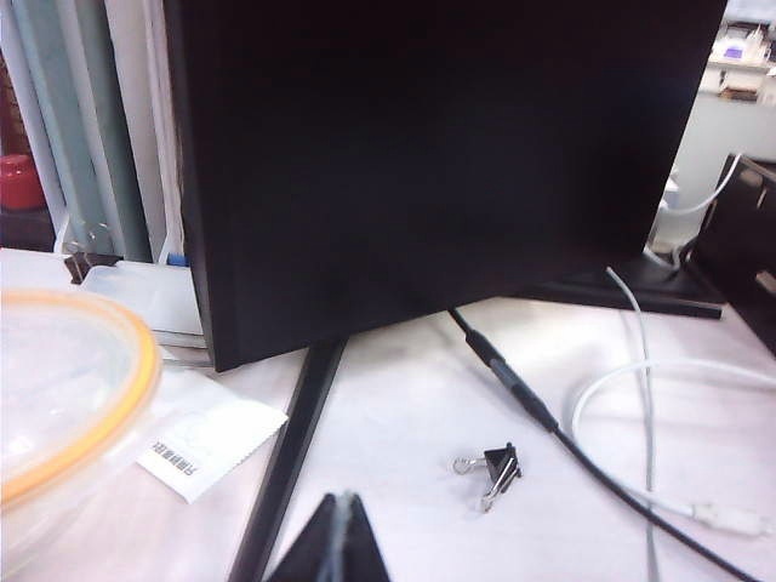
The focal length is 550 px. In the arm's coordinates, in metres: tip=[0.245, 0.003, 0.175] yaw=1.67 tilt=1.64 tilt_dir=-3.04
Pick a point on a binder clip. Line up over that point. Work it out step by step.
Binder clip: at (502, 463)
Spot straight below the gripper: below the picture
Error right in the picture ≈ 0.077 m
Error up in the picture ≈ 0.159 m
Picture right, in the arm's axes = (cos(yaw), sin(yaw)) = (cos(1.67), sin(1.67)) = (-0.099, 0.995)
Picture up, in the arm's axes = (-sin(yaw), cos(yaw)) = (-0.995, -0.099)
Move = error right × picture right + error up × picture up = 0.077 × (-0.099, 0.995) + 0.159 × (-0.995, -0.099) = (-0.166, 0.061) m
Target = tip + move = (0.245, 0.003) + (-0.166, 0.061) = (0.079, 0.064) m
Length of the move = √((-0.166)² + 0.061²) = 0.177 m
Lined up before moving (within 0.02 m)? 0.177 ≥ 0.02, so no
